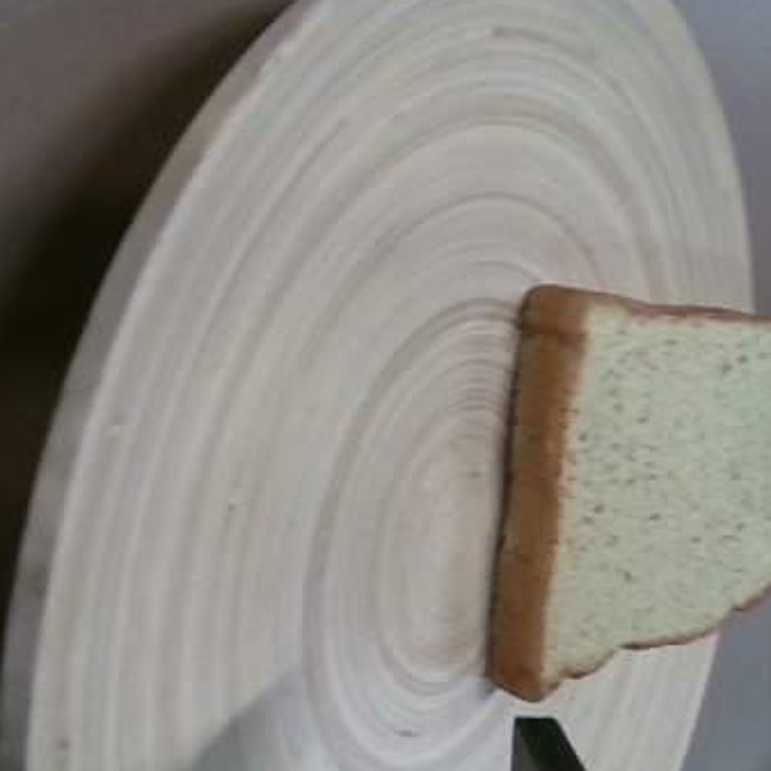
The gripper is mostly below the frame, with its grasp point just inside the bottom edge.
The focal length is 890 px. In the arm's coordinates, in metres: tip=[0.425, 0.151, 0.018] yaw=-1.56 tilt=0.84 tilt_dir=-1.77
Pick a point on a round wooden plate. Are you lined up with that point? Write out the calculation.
Round wooden plate: pixel (252, 742)
Spot straight below the gripper: (238, 725)
Gap right in the picture ≈ 0.005 m
Gap up in the picture ≈ -0.007 m
Picture right, in the arm's axes = (cos(yaw), sin(yaw)) = (cos(-1.56), sin(-1.56)) = (0.011, -1.000)
Picture up, in the arm's axes = (-sin(yaw), cos(yaw)) = (1.000, 0.011)
Move = gap right × picture right + gap up × picture up = 0.005 × (0.011, -1.000) + (-0.007) × (1.000, 0.011) = (-0.007, -0.005) m
New position = tip + move = (0.425, 0.151) + (-0.007, -0.005) = (0.418, 0.146) m
Distance to move = √((-0.007)² + (-0.005)²) = 0.009 m
Lined up (within 0.02 m)? 0.009 < 0.02, so yes
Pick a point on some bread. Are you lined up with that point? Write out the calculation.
Bread: pixel (664, 424)
Spot straight below the gripper: (238, 725)
Gap right in the picture ≈ 0.157 m
Gap up in the picture ≈ 0.028 m
Picture right, in the arm's axes = (cos(yaw), sin(yaw)) = (cos(-1.56), sin(-1.56)) = (0.011, -1.000)
Picture up, in the arm's axes = (-sin(yaw), cos(yaw)) = (1.000, 0.011)
Move = gap right × picture right + gap up × picture up = 0.157 × (0.011, -1.000) + 0.028 × (1.000, 0.011) = (0.030, -0.157) m
New position = tip + move = (0.425, 0.151) + (0.030, -0.157) = (0.455, -0.006) m
Distance to move = √(0.030² + (-0.157)²) = 0.160 m
Lined up (within 0.02 m)? 0.160 ≥ 0.02, so no
